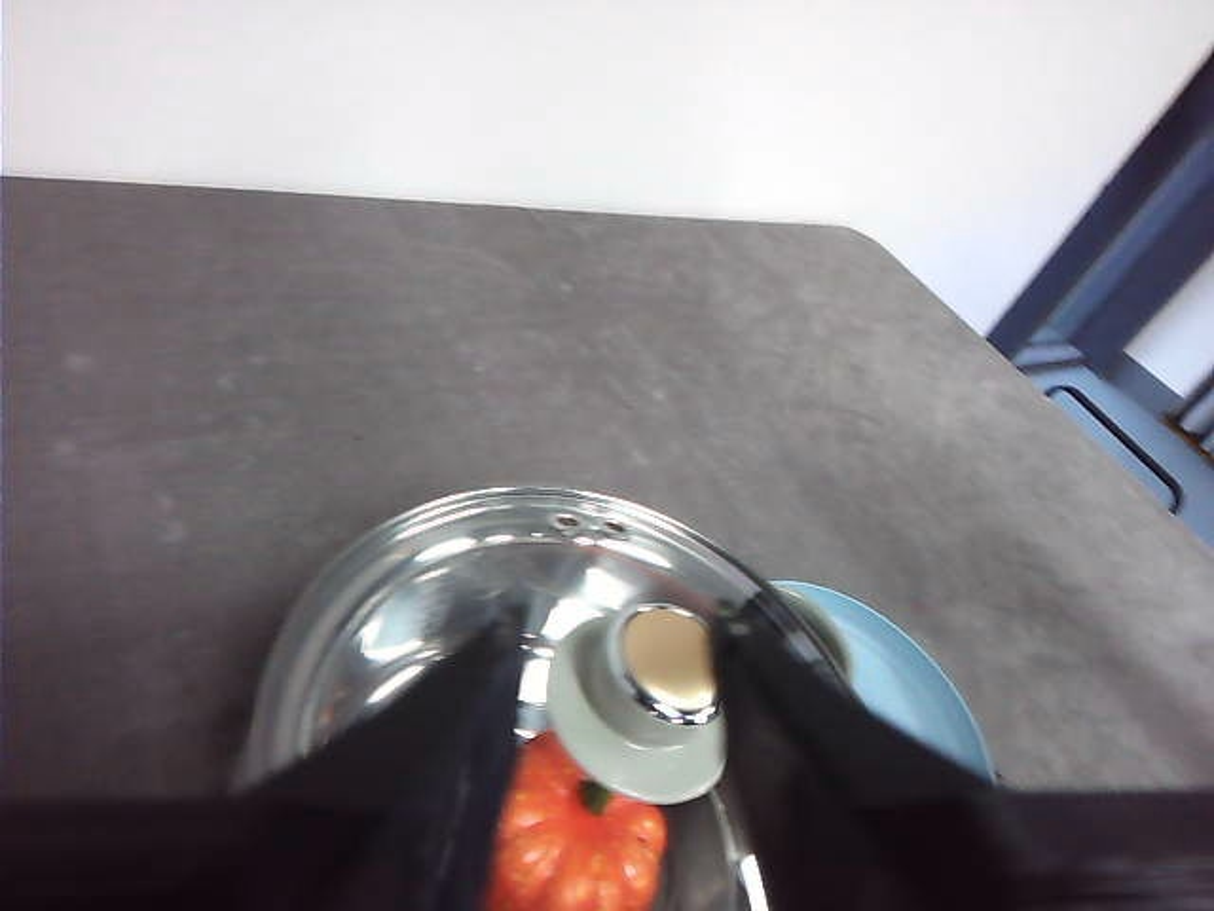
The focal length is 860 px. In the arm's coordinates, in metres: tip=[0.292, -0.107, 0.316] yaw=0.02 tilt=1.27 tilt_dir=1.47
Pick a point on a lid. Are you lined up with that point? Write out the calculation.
Lid: at (477, 591)
Where the gripper would land if lowered vertically: below the picture
Gap right in the picture ≈ 0.003 m
Gap up in the picture ≈ 0.178 m
Picture right, in the arm's axes = (cos(yaw), sin(yaw)) = (cos(0.02), sin(0.02)) = (1.000, 0.020)
Picture up, in the arm's axes = (-sin(yaw), cos(yaw)) = (-0.020, 1.000)
Move = gap right × picture right + gap up × picture up = 0.003 × (1.000, 0.020) + 0.178 × (-0.020, 1.000) = (-0.001, 0.178) m
Target = tip + move = (0.292, -0.107) + (-0.001, 0.178) = (0.291, 0.071) m
Distance to move = √((-0.001)² + 0.178²) = 0.178 m
Lined up (within 0.02 m)? 0.178 ≥ 0.02, so no
